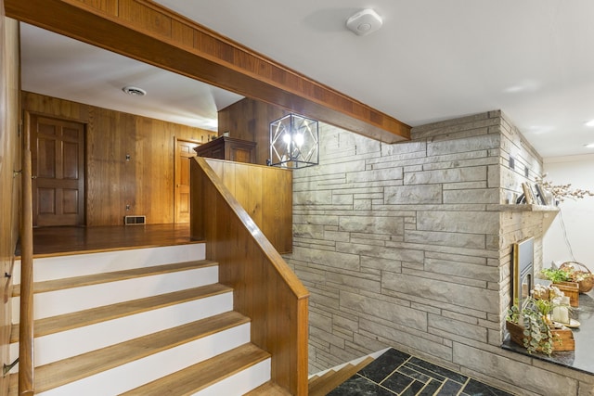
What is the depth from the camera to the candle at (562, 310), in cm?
272.3
